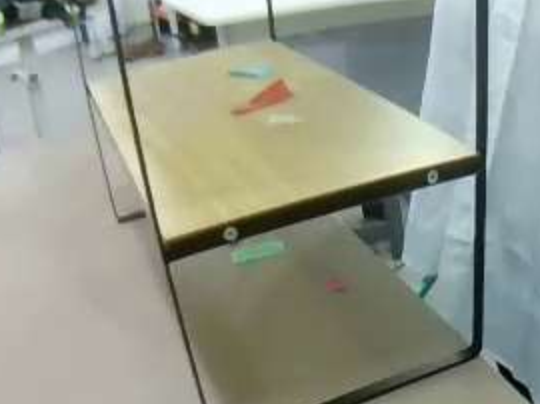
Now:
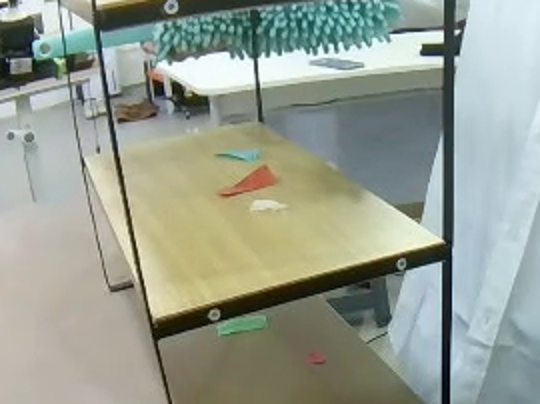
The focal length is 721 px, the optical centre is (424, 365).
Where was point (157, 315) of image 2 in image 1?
[168, 235]
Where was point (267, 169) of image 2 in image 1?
[282, 83]
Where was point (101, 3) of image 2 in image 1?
out of view
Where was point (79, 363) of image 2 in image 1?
[86, 297]
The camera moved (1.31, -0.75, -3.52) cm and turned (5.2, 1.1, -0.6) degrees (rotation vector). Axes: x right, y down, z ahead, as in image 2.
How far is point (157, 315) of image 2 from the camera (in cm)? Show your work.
Same point in image 1: (168, 235)
Lens distortion: too large to triangulate
Estimated depth ≈ 40.7 cm
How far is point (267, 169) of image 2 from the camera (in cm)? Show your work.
Same point in image 1: (282, 83)
Lens distortion: too large to triangulate
Estimated depth ≈ 62.0 cm
